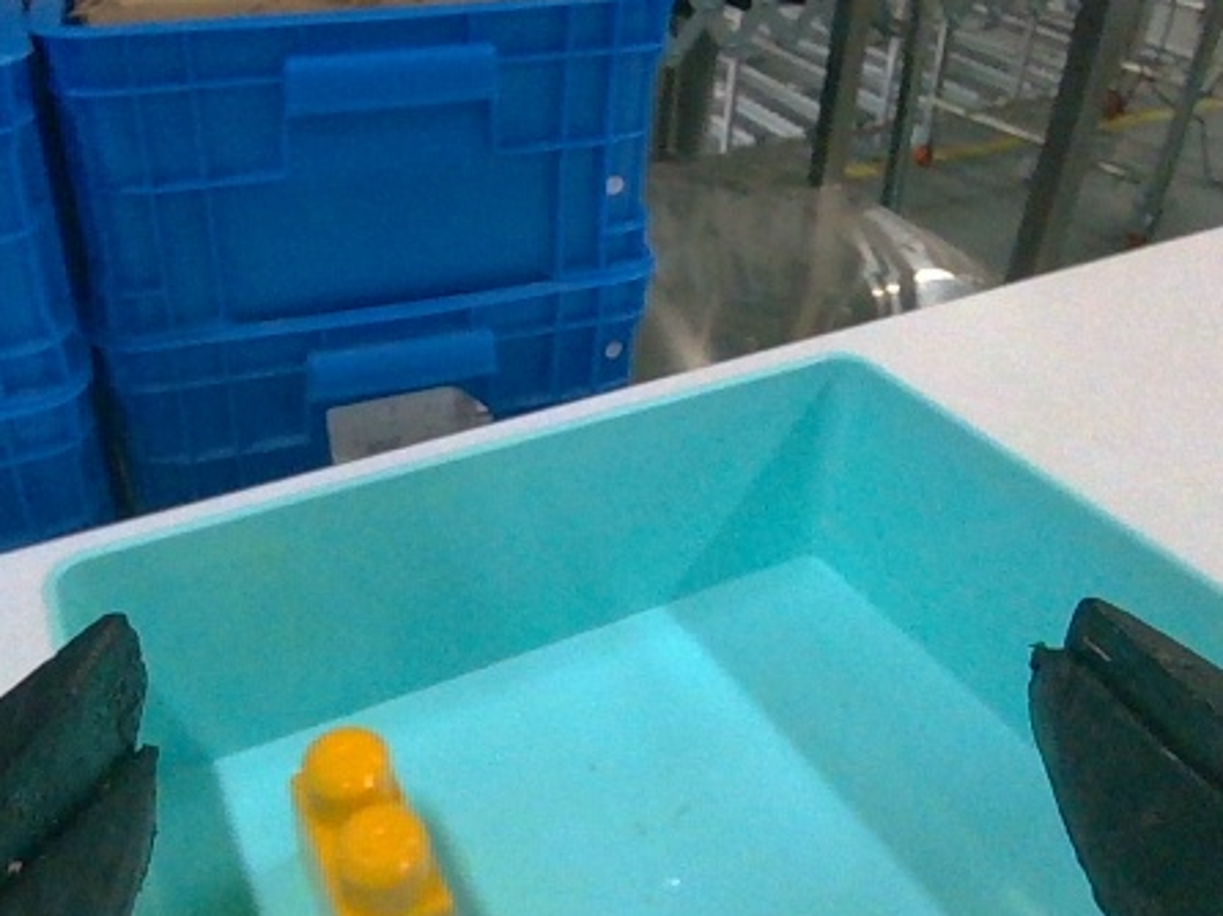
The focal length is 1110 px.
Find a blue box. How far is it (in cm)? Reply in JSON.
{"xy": [292, 165], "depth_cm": 54.6}
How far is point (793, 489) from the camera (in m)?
0.461
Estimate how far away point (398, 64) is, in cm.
52.2
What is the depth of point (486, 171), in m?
0.585
